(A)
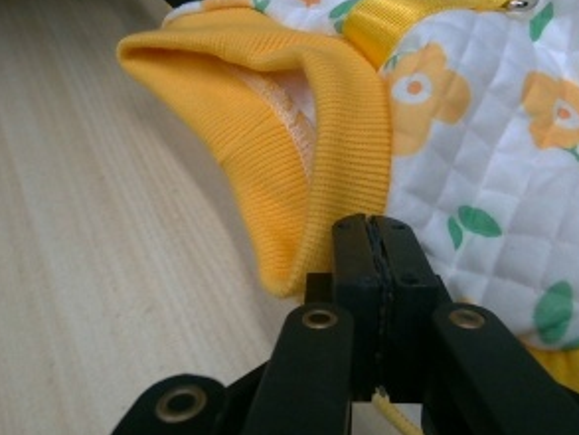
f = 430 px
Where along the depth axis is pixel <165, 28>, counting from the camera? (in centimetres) Roughly 13.8cm.
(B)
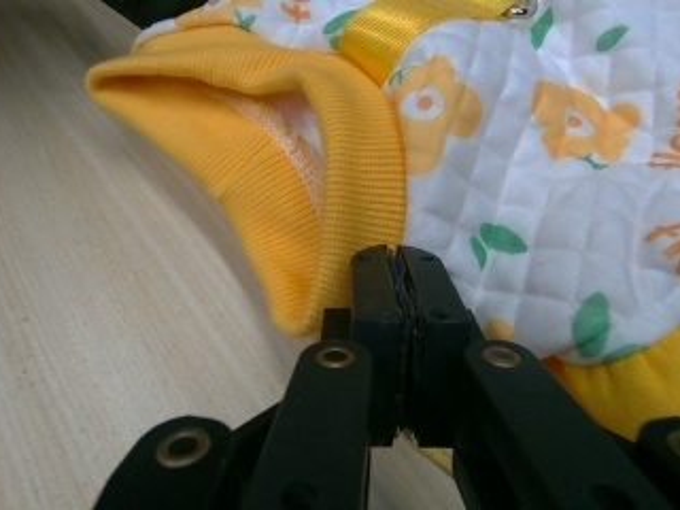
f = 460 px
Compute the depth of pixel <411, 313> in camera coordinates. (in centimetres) Roughly 7.8cm.
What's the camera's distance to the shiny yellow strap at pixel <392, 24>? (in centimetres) Roughly 10.5cm.
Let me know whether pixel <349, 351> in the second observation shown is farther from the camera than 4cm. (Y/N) Y.
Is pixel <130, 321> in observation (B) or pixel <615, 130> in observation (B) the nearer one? Pixel <615, 130> in observation (B).
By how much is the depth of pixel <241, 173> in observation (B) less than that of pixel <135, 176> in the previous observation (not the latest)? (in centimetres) 5.0cm.
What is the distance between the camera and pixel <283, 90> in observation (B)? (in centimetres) Roughly 10.8cm.
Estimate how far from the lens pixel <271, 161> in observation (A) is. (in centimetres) Roughly 10.6cm.
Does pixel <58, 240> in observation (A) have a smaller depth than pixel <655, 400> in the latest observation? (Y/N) N.
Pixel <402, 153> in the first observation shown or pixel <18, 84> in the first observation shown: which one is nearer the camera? Pixel <402, 153> in the first observation shown.
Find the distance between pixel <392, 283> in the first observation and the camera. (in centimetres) Roughly 7.4cm.
